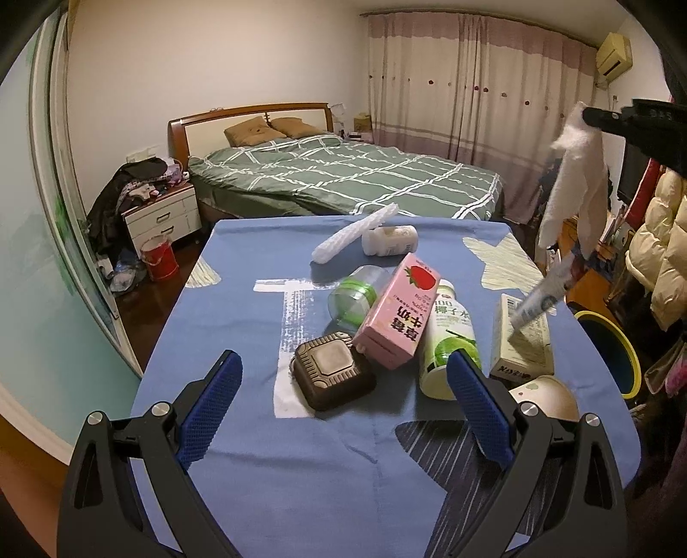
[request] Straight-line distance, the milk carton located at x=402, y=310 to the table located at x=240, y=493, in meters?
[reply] The vector from the milk carton located at x=402, y=310 to the table located at x=240, y=493 has a length of 0.215 m.
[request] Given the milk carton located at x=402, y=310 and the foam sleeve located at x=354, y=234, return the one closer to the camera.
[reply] Weighing the milk carton located at x=402, y=310 against the foam sleeve located at x=354, y=234 for camera distance, the nearer is the milk carton.
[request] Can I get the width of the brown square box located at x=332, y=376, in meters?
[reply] Side to side, the width of the brown square box located at x=332, y=376 is about 0.066 m.
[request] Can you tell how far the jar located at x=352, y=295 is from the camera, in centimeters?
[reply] Seen from the camera, the jar located at x=352, y=295 lies at a depth of 27.4 cm.
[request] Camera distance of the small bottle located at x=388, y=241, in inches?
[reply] Measured from the camera, the small bottle located at x=388, y=241 is 15.6 in away.
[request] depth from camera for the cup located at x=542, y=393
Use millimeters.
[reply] From where the picture was taken, the cup located at x=542, y=393 is about 166 mm away.
